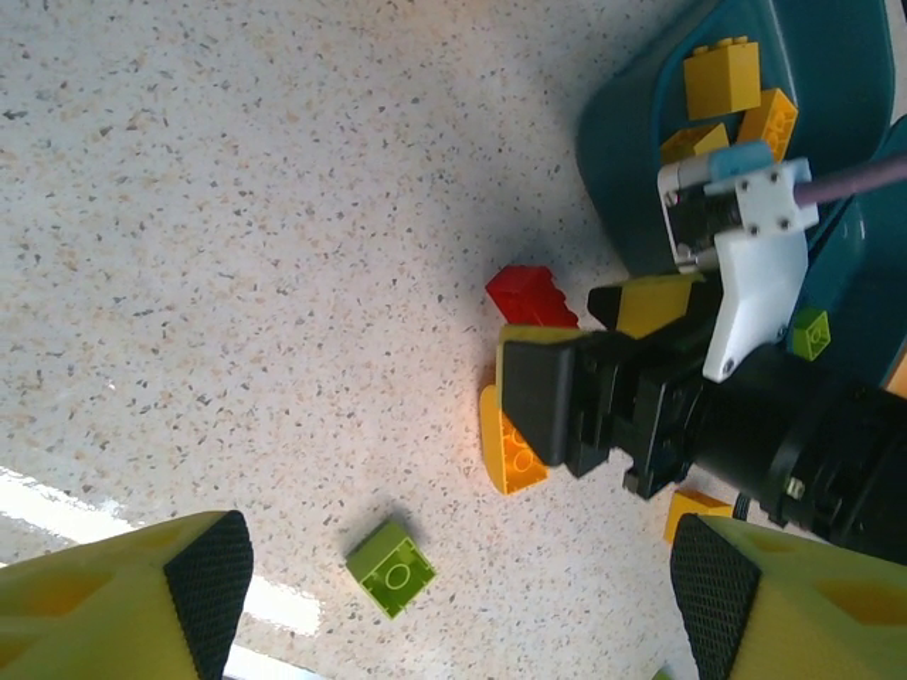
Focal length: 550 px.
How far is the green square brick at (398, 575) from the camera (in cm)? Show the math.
Real size ≈ 3.8 cm
Edges: (367, 540), (415, 595)
Size in pixels = √((415 − 367)² + (595 − 540)²) = 73 px
Depth = focal length × real size / size in pixels = 550 × 3.8 / 73 = 28.6 cm
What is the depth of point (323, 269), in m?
0.252
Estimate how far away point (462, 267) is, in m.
0.291
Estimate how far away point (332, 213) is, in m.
0.250
